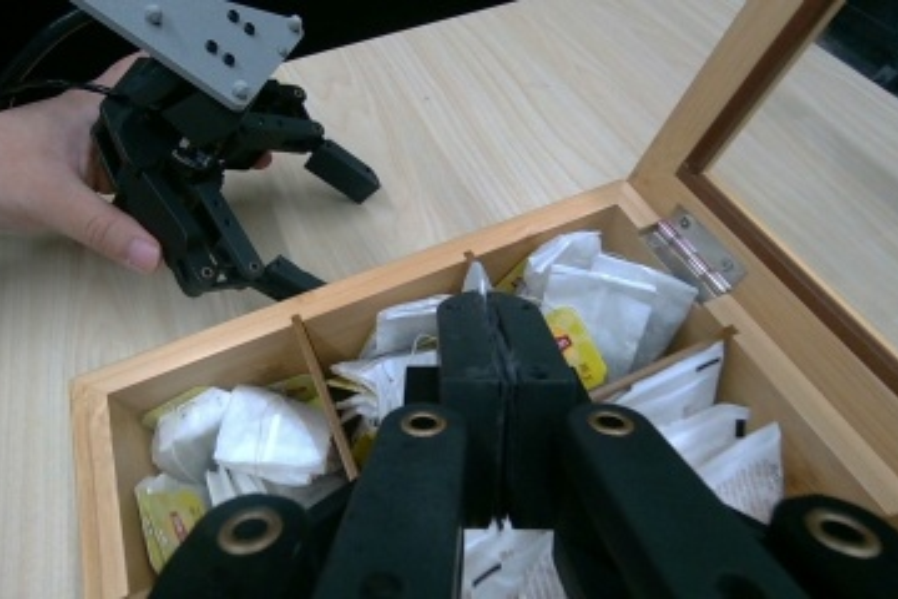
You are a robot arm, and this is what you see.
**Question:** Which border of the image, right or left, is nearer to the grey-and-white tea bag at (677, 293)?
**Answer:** right

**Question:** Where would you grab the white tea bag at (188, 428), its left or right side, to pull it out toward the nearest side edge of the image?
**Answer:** left

